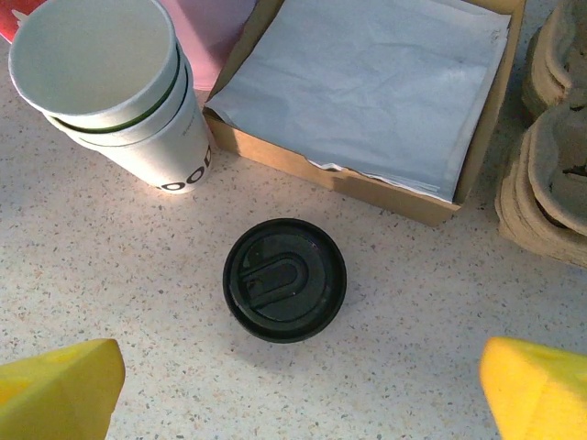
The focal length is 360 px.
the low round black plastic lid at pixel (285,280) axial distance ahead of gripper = 13.8 cm.
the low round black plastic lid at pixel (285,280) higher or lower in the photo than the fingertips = Higher.
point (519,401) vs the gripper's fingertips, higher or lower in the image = Lower.
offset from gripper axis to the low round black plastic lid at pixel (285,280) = 0.8 cm left / 7.3 cm down.
